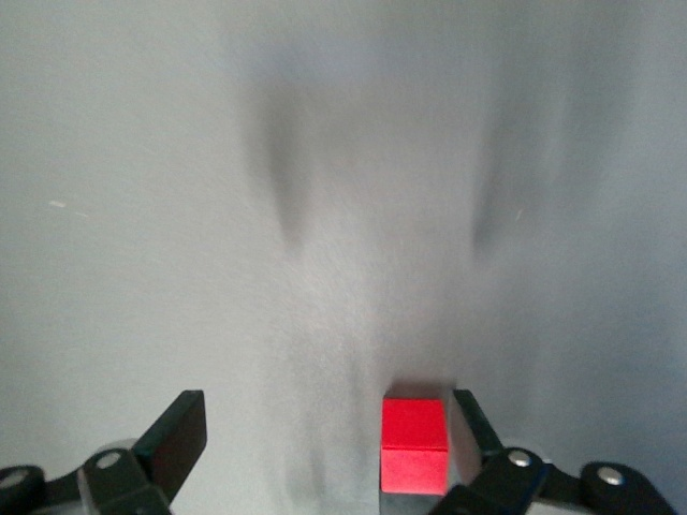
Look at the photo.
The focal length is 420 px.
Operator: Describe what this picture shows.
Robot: A red block sits beside the right one of two black gripper fingers, in front of a plain grey surface with soft shadows and reflections.
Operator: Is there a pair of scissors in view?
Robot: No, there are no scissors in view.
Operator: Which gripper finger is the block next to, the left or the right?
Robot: The block is next to the right gripper finger.
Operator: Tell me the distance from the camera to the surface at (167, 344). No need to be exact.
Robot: 238 mm
